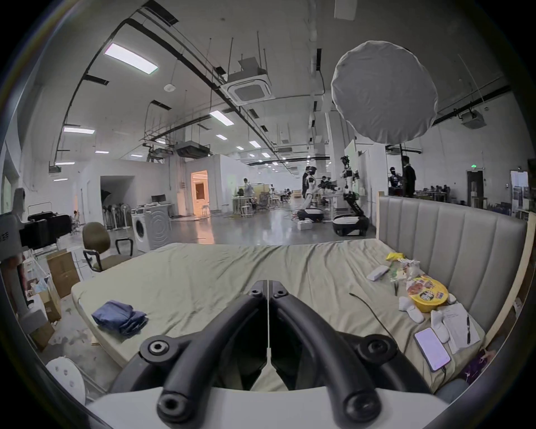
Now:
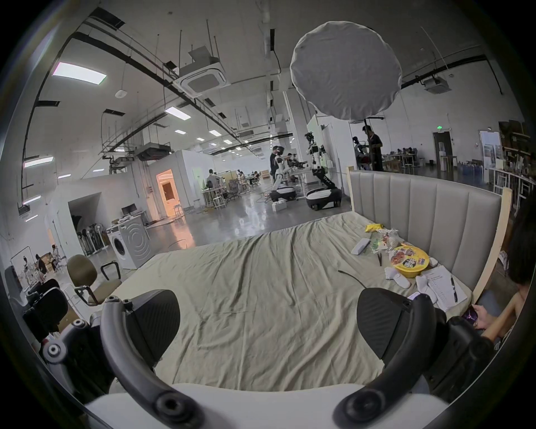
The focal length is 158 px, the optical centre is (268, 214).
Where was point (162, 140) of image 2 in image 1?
[203, 141]
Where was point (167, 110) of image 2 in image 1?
[211, 112]
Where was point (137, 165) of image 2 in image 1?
[175, 159]
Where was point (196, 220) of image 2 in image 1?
[221, 224]
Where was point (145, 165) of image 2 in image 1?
[182, 161]
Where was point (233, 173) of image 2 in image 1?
[266, 186]
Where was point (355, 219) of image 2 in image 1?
[377, 246]
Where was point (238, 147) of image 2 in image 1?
[275, 162]
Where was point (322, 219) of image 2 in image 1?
[343, 242]
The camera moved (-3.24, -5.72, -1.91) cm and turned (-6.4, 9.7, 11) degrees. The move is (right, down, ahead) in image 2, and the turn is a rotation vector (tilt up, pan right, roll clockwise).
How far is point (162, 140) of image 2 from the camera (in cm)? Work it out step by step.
Match in image 1: (203, 141)
Lens distortion: too large to triangulate
Estimated depth ≈ 589.5 cm
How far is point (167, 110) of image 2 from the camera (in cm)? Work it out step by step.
Match in image 1: (211, 112)
Lens distortion: too large to triangulate
Estimated depth ≈ 312.1 cm
